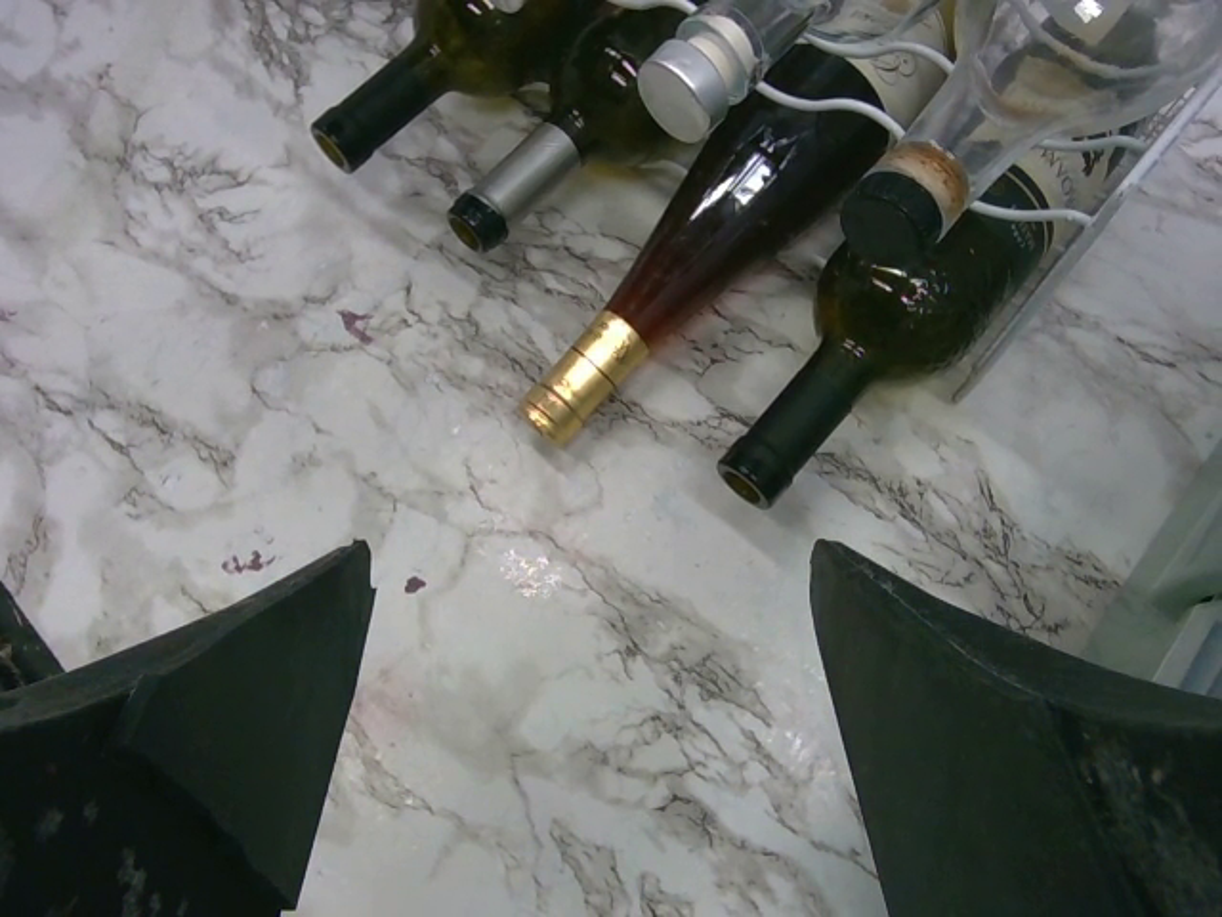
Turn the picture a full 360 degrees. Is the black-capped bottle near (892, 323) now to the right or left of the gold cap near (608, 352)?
right
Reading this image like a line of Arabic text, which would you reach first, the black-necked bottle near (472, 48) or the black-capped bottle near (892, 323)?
the black-capped bottle
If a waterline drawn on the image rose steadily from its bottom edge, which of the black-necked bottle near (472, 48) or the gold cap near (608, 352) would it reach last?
the black-necked bottle
